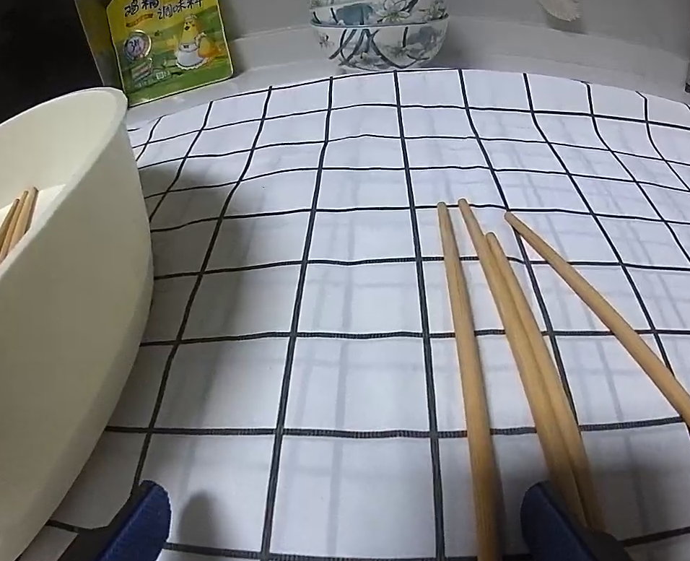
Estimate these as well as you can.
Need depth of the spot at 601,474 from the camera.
The spot at 601,474 is at a depth of 109mm.
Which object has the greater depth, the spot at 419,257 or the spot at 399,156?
Checking the spot at 419,257 against the spot at 399,156, the farther from the camera turns out to be the spot at 399,156.
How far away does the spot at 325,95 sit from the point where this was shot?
From the viewpoint of this photo, the spot at 325,95 is 306mm away.
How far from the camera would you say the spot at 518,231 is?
The range from the camera to the spot at 518,231 is 193mm.
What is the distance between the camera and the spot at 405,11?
From where the picture was taken, the spot at 405,11 is about 296mm away.
